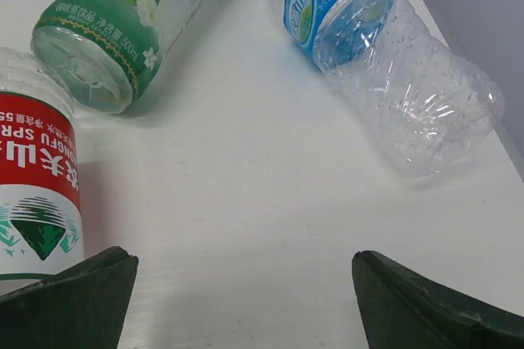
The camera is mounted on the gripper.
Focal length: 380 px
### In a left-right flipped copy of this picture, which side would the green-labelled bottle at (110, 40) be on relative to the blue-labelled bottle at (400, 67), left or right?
right

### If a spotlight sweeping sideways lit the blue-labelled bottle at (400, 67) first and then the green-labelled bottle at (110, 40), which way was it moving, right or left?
left

